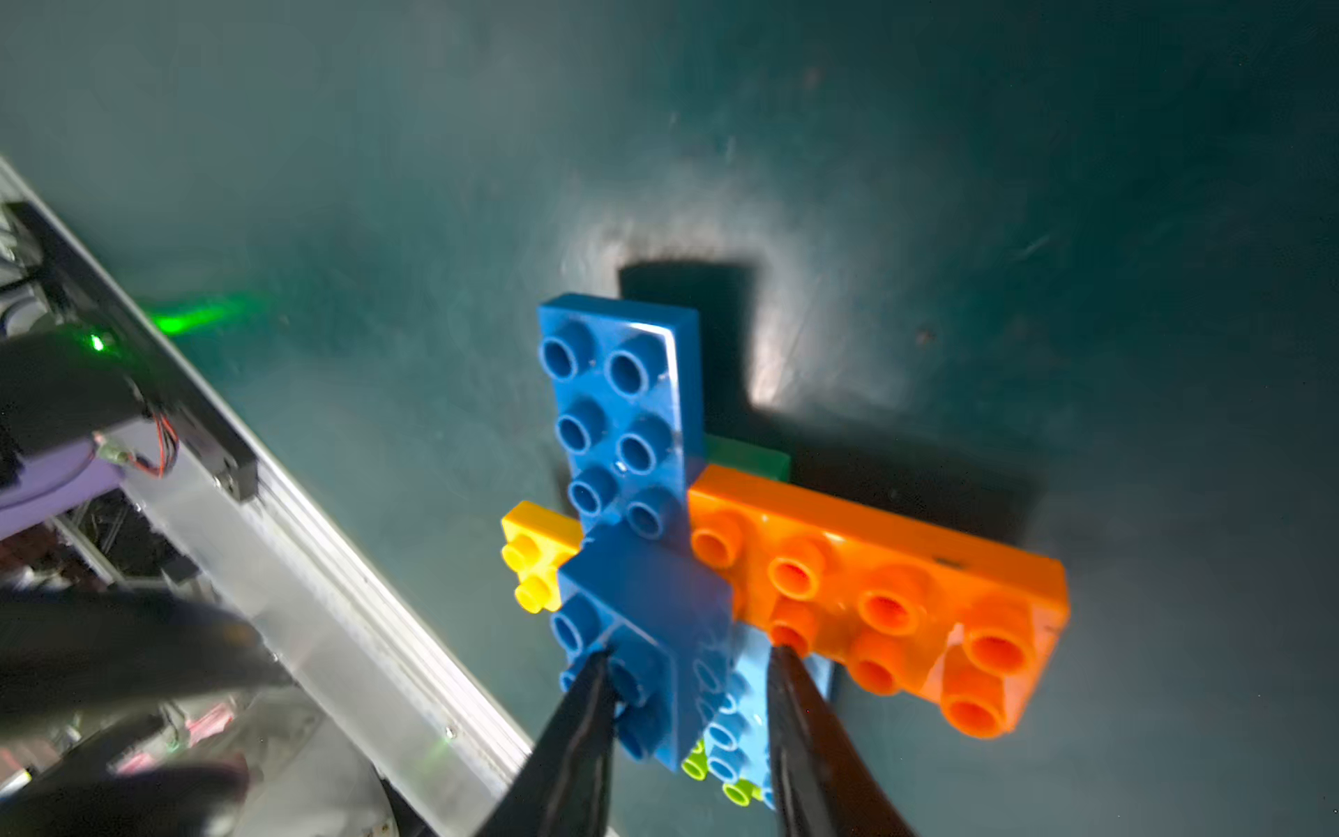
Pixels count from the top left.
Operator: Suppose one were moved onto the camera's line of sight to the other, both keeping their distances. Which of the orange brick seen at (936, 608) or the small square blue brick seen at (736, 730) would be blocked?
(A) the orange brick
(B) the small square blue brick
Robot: B
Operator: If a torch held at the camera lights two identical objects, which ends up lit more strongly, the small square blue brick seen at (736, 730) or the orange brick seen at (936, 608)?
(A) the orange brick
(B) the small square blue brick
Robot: A
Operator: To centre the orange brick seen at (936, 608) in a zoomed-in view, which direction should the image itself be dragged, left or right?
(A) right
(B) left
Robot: B
